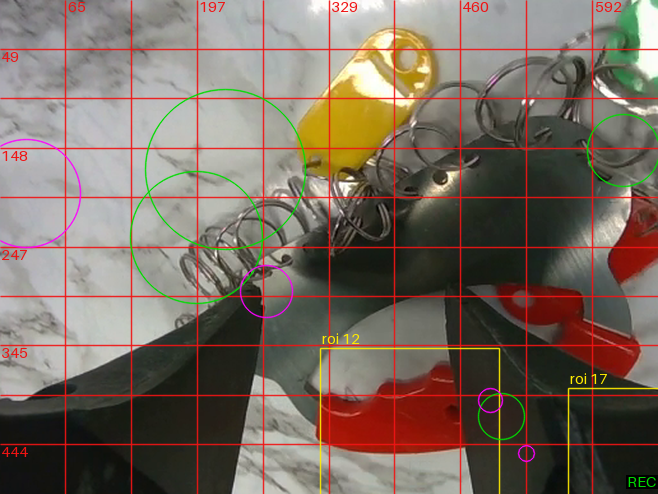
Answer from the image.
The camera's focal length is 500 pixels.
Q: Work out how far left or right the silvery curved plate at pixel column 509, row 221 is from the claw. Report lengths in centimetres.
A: 4.3 cm right
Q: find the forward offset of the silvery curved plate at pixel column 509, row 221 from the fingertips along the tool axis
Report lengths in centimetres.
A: about 0.6 cm
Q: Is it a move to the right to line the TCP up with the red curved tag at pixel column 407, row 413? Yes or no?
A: yes
